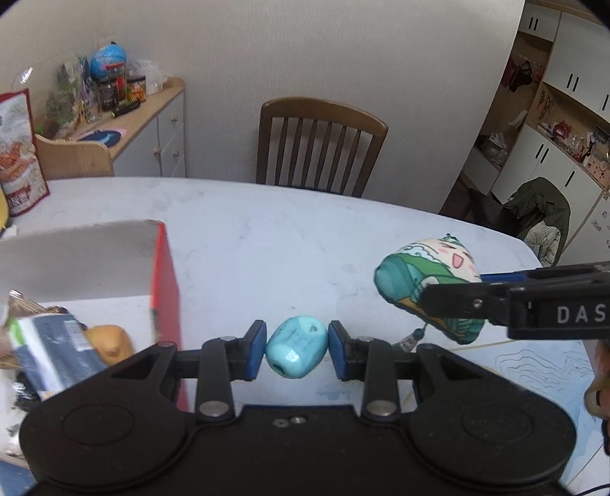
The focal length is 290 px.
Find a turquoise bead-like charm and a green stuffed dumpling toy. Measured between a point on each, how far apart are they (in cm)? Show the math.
Turquoise bead-like charm: pixel (297, 345), depth ~ 13.2 cm
Green stuffed dumpling toy: pixel (424, 262), depth ~ 15.3 cm
Gap in the image plane ~ 8.3 cm
Depth gap = 15.3 - 13.2 = 2.1 cm
Total distance = sqrt(gap in the image plane**2 + depth gap**2) = sqrt(8.3**2 + 2.1**2) = 8.6 cm
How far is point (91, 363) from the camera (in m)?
0.17
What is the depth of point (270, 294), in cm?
33.1
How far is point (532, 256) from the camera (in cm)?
52.6
